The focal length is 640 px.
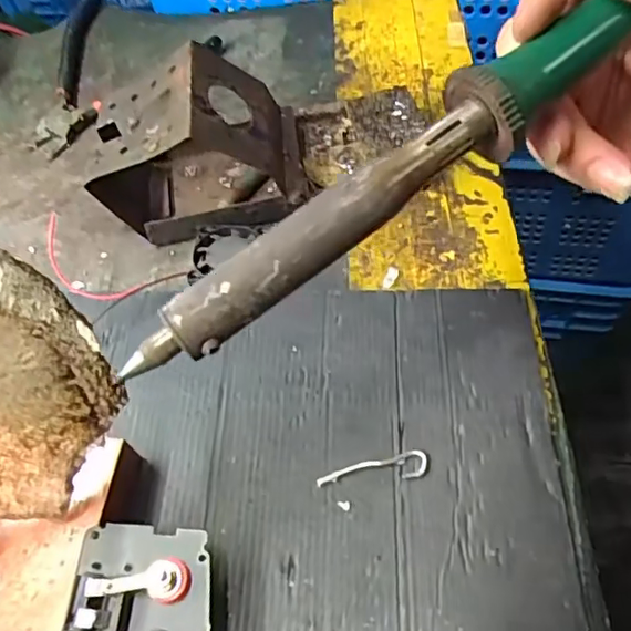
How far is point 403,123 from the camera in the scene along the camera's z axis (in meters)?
0.37

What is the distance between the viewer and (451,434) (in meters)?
0.28

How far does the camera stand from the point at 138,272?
359mm

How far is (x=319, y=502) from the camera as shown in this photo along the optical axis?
0.884ft

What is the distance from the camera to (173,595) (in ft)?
0.76

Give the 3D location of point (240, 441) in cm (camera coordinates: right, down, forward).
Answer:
(-3.4, 5.7, 29.0)

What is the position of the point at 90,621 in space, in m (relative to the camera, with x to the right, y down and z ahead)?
(-0.079, 0.107, 0.222)

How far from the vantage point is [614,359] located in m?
0.91

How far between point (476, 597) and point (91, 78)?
16.16 inches

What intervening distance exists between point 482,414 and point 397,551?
0.07 m

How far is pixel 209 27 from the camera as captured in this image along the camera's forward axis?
48.9cm

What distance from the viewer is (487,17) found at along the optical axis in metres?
0.56

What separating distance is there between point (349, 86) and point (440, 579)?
313 millimetres

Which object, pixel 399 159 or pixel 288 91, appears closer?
pixel 399 159

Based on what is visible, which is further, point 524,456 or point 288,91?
point 288,91

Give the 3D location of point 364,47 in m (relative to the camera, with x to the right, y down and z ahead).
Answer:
(0.035, -0.189, 0.449)

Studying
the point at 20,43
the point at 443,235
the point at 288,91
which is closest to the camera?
the point at 443,235

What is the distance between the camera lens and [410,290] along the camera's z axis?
329 mm

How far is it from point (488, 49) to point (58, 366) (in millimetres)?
513

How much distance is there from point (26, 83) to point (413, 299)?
34.2 cm

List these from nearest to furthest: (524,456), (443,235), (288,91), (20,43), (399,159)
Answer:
(399,159) → (524,456) → (443,235) → (288,91) → (20,43)

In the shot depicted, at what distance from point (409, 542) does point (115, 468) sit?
0.421ft

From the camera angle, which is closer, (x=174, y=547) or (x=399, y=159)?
(x=399, y=159)
